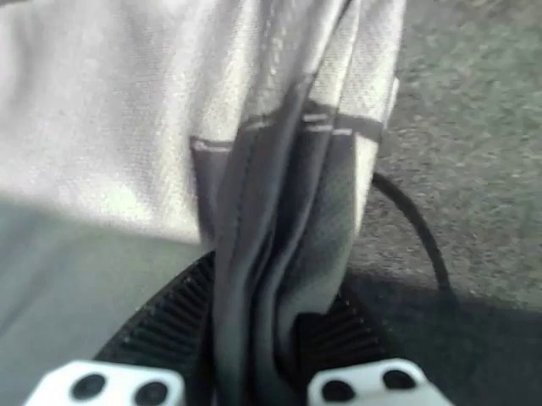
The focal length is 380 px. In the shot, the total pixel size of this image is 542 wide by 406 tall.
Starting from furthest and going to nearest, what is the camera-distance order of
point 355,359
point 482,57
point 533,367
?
point 533,367 > point 482,57 > point 355,359

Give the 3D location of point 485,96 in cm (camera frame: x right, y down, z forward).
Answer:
(6.6, -3.1, 11.7)

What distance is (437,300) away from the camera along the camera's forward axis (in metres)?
0.141

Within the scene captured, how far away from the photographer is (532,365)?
146 millimetres

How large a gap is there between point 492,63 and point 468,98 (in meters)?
0.011

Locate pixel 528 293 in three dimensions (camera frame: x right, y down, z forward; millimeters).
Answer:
(93, 34, 137)

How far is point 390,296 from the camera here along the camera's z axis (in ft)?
0.468

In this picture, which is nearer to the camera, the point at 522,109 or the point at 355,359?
the point at 355,359

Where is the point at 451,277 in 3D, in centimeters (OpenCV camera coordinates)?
(6.6, 2.8, 13.8)

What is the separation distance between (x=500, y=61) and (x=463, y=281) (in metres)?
0.074

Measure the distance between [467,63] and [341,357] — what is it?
3.61 inches

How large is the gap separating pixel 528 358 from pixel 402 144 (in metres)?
0.098

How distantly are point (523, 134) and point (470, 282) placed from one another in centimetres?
5.3

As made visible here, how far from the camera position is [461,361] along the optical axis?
0.488 ft

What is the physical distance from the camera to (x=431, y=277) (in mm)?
139

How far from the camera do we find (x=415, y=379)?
0.075 m

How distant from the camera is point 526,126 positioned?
4.68 inches

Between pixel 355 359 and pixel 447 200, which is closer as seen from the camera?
pixel 355 359

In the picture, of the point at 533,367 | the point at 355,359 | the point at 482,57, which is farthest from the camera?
the point at 533,367

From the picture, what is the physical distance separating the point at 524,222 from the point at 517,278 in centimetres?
2.1

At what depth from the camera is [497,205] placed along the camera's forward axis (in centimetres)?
12.8

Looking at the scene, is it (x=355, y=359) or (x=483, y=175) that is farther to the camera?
(x=483, y=175)

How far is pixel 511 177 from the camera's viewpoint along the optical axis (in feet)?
0.407
